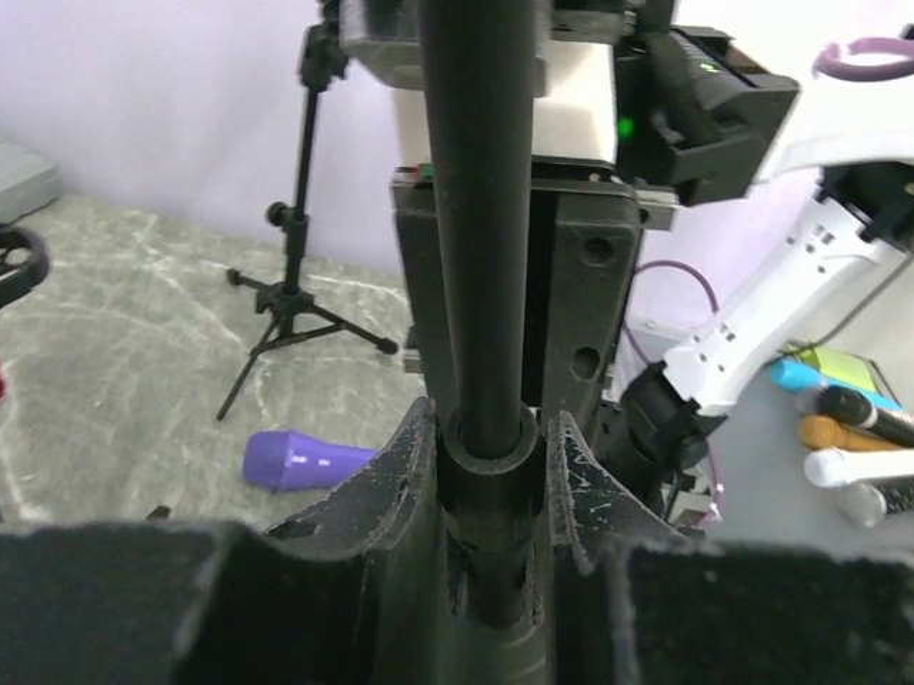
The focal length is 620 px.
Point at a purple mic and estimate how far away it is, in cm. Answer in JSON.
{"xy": [293, 463], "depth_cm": 48.2}
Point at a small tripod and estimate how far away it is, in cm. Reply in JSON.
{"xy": [280, 300], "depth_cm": 56.2}
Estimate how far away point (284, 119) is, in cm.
65.8
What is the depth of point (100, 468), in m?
0.467
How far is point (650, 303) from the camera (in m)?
0.871
